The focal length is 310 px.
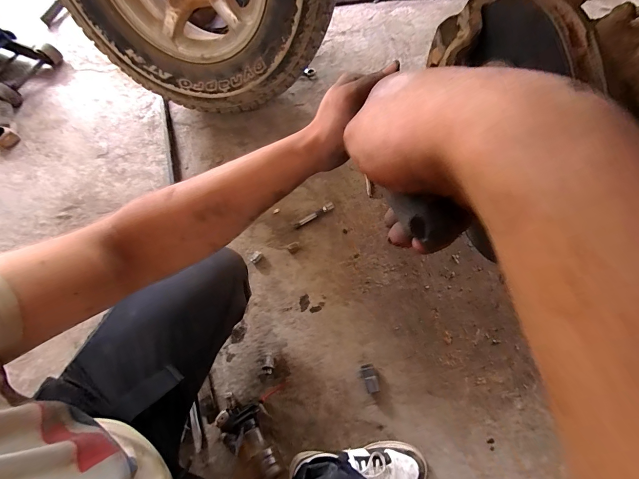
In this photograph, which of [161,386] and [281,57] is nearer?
[161,386]

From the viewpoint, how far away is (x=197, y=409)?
2.346ft

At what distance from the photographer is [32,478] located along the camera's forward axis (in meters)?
0.187

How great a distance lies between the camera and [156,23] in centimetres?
81.7

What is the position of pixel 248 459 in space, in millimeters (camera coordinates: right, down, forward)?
(-143, 440, 620)

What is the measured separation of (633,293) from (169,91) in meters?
1.100

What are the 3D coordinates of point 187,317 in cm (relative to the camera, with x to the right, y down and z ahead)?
(-22.9, 13.5, 53.8)

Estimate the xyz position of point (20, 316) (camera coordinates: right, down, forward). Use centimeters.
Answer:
(-22.4, 5.8, 23.1)

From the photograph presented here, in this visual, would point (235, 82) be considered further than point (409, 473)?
Yes

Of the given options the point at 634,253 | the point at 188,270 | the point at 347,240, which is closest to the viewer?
the point at 634,253

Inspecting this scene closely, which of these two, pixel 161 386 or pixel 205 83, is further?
pixel 205 83

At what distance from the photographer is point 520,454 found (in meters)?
0.653

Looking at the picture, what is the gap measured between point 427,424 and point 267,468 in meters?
0.352

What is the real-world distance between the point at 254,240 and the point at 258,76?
45.4 cm

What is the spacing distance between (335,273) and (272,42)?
613 millimetres

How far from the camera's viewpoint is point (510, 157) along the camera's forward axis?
8.6 centimetres

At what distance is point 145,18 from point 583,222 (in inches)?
41.88

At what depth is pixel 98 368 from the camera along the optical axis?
455 millimetres

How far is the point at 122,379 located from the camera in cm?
44.9

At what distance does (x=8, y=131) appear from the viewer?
108.0cm

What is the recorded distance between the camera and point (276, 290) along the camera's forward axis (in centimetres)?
81.8

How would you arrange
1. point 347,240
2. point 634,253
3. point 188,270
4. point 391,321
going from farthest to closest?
point 347,240, point 391,321, point 188,270, point 634,253

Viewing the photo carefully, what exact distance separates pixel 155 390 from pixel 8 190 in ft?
3.469
